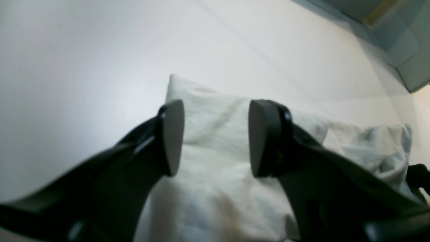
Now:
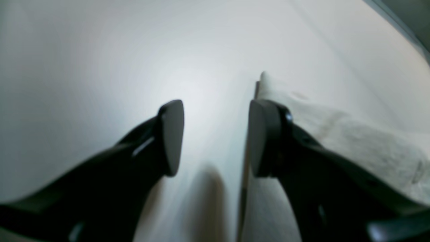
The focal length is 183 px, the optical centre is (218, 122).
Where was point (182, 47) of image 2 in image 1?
[81, 65]
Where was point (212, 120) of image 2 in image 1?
[115, 127]
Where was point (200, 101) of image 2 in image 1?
[101, 112]
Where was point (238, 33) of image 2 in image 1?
[144, 43]
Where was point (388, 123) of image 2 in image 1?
[300, 98]
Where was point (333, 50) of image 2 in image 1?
[245, 43]
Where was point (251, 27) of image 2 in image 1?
[158, 34]
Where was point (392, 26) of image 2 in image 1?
[307, 12]
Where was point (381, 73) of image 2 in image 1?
[294, 55]
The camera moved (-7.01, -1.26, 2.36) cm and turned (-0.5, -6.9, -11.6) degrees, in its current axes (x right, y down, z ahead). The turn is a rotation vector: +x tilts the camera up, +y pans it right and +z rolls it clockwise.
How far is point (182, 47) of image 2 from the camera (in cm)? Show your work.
Match in image 1: (81, 65)
Lens distortion: small
With the camera's turn undone = (81, 65) rotated by (0.5, 6.9, 11.6) degrees = (125, 45)
Shift in x = 125 - 182 = -57 px
Pixels from centre = 125 - 218 = -93 px
Depth = (focal length * move right - pixels from centre * move ahead) / shift = (183 * (-7.01) - (-93) * 2.36) / (-57) = (-1282.83 - (-219.48)) / (-57) = -1063.35 / (-57) = 18.7 cm
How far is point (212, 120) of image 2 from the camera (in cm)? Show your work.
Match in image 1: (115, 127)
Lens distortion: small
With the camera's turn undone = (115, 127) rotated by (0.5, 6.9, 11.6) degrees = (143, 108)
Shift in x = 143 - 212 = -69 px
Pixels from centre = 143 - 218 = -75 px
Depth = (focal length * move right - pixels from centre * move ahead) / shift = (183 * (-7.01) - (-75) * 2.36) / (-69) = (-1282.83 - (-177)) / (-69) = -1105.83 / (-69) = 16.0 cm
